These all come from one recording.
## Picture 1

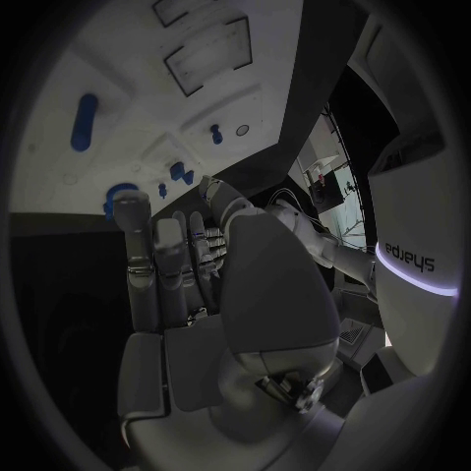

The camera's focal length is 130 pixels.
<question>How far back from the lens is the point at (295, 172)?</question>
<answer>about 140.4 centimeters</answer>
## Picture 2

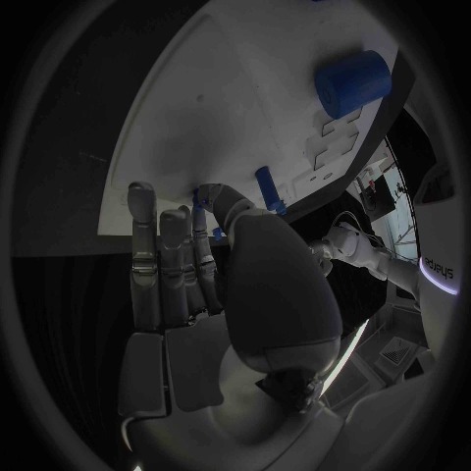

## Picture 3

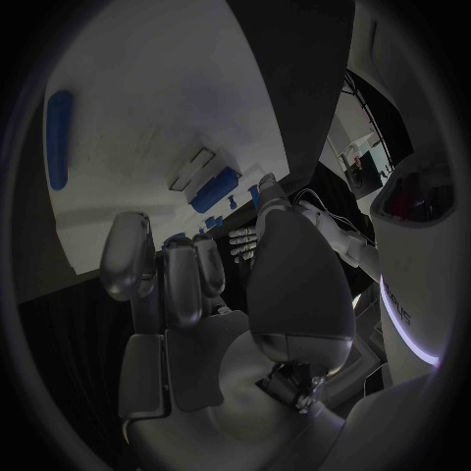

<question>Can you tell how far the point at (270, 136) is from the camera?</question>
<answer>about 15.0 centimeters</answer>
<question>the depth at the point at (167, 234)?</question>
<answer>about 28.6 centimeters</answer>
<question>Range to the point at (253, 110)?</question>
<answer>about 10.5 centimeters</answer>
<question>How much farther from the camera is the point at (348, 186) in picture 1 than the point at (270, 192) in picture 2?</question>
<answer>217.2 centimeters</answer>
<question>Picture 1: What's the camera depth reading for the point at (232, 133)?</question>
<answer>about 18.9 centimeters</answer>
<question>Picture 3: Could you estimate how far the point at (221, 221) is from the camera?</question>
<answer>about 34.7 centimeters</answer>
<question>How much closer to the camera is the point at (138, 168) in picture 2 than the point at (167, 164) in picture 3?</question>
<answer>3.9 centimeters</answer>
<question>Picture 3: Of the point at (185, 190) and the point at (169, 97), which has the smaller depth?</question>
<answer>the point at (169, 97)</answer>
